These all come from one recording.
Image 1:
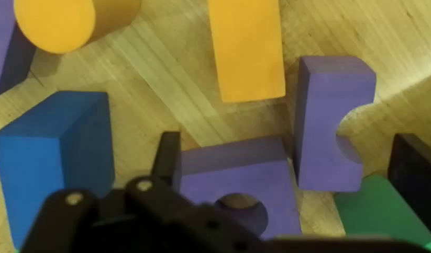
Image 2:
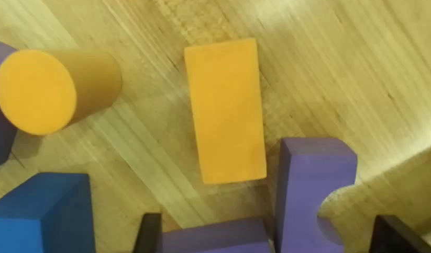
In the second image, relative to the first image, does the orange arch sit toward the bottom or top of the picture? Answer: Bottom.
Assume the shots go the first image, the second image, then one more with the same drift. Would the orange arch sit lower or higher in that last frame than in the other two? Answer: Lower.
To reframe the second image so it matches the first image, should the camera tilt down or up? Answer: Down.
